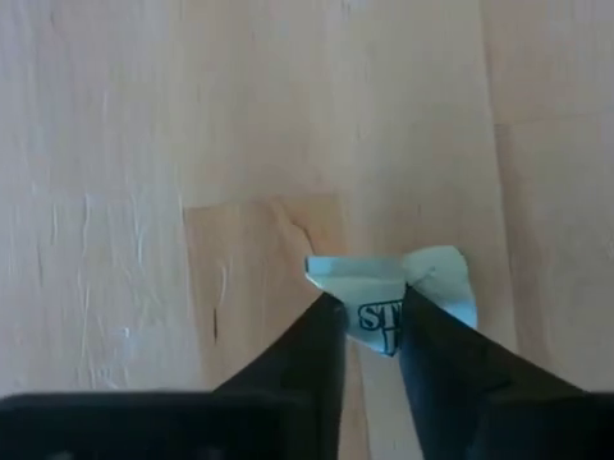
[request] Find the depth of point column 200, row 134.
A. 1.9 cm B. 3.5 cm C. 6.4 cm D. 11.5 cm
[reply] D
[request] Find the depth of point column 386, row 214.
A. 24.1 cm B. 11.2 cm
[reply] B
[request] Find the depth of point column 453, row 424.
A. 6.5 cm B. 4.0 cm
[reply] A
[request] Find the depth of the table located at column 113, row 192.
A. 7.3 cm B. 11.7 cm C. 4.6 cm D. 18.7 cm
[reply] B
